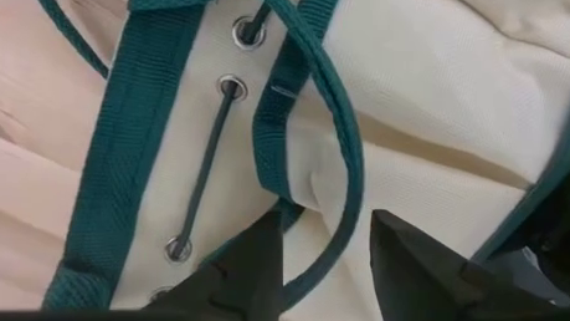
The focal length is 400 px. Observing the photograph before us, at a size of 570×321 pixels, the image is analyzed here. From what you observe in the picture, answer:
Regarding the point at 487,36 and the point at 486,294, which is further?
the point at 487,36

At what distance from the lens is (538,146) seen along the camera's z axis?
0.492ft

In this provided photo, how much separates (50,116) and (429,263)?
19.7 cm

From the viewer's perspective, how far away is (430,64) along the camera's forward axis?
0.14m

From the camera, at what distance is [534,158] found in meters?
0.15

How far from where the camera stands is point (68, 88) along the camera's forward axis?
7.74 inches

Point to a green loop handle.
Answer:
(353, 173)

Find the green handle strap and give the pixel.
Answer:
(313, 270)

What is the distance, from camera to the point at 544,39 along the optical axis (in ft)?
0.45

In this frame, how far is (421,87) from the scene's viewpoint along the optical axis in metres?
0.14

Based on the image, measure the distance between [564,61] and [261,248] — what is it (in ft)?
0.43

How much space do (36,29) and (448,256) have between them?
198mm

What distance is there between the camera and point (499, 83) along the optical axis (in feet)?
0.46

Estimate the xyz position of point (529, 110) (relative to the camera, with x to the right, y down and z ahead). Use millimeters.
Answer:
(89, -18, 144)

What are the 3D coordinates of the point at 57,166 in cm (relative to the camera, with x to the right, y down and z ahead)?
(-11.9, 0.3, 21.2)

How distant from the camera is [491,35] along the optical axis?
0.14 m

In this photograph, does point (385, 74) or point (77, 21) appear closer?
point (385, 74)

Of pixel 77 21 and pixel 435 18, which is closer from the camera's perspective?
pixel 435 18

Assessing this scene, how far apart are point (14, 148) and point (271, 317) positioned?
0.623ft
